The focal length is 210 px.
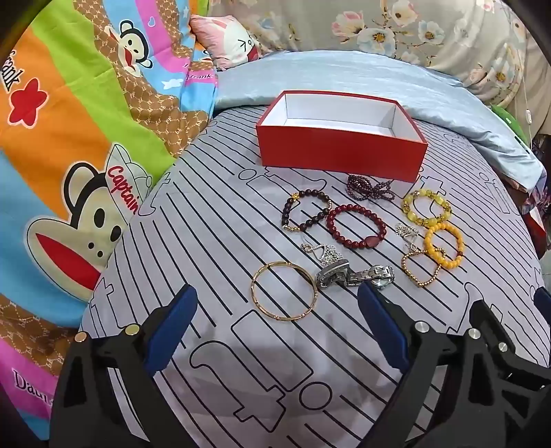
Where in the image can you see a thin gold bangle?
[284, 292]

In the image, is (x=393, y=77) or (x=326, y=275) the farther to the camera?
(x=393, y=77)

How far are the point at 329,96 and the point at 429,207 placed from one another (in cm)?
27.8

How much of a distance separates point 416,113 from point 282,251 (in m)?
0.470

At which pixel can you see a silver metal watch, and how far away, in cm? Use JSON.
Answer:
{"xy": [355, 276], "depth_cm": 18.2}

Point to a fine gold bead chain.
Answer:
(418, 269)

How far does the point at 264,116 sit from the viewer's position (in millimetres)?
274

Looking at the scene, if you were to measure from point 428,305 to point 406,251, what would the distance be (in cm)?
6.4

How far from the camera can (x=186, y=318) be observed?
0.098 metres

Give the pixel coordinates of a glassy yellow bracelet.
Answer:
(427,207)

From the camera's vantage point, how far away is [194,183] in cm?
29.6

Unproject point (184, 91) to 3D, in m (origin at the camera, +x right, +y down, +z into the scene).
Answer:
(-0.255, -0.370, 0.468)

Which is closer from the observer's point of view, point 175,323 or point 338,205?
point 175,323

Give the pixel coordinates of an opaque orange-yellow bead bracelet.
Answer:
(444, 245)

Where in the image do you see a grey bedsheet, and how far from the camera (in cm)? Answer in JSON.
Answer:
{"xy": [214, 241], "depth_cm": 22.8}

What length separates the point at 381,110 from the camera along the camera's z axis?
0.340 meters

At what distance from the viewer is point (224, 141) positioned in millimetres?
364

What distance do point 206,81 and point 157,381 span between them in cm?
67.9

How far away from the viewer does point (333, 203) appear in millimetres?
245

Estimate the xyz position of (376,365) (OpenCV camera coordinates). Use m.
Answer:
(0.082, 0.115, 0.130)

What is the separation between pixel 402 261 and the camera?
187 millimetres

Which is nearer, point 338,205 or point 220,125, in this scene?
point 338,205

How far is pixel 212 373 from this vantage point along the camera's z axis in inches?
5.51
